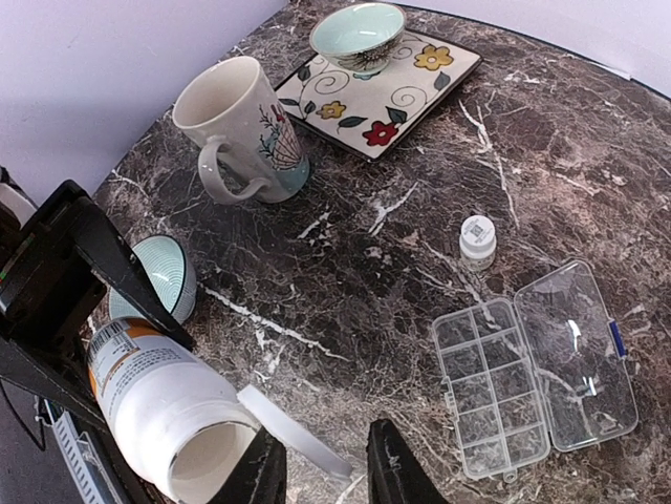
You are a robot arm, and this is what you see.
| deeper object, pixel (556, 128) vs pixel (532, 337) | pixel (556, 128) |
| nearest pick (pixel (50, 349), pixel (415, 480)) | pixel (415, 480) |
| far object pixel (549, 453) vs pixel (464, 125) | pixel (464, 125) |
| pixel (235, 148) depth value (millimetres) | 293 |
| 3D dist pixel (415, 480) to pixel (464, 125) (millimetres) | 361 |
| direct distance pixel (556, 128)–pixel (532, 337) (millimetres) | 221 |
